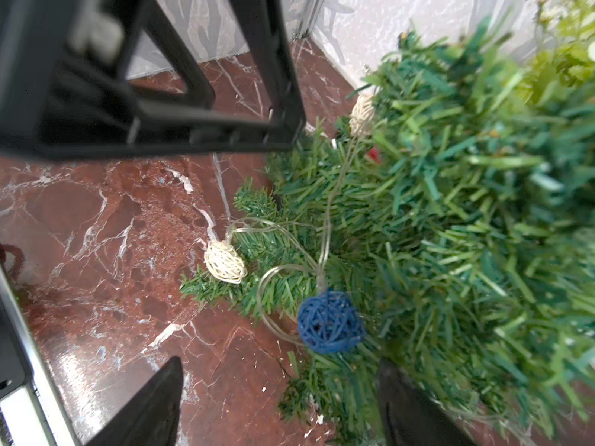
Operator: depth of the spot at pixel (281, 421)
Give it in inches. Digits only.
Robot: 12.3
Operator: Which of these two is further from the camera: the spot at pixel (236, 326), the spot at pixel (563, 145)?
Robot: spot at pixel (236, 326)
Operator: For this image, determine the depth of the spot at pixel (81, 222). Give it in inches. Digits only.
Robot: 12.4
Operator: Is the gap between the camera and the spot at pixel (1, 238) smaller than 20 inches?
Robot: Yes.
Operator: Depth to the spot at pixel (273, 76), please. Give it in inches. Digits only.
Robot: 2.9
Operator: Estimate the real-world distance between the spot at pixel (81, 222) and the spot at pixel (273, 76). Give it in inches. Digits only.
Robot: 14.8
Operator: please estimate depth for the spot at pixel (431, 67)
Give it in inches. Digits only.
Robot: 3.3
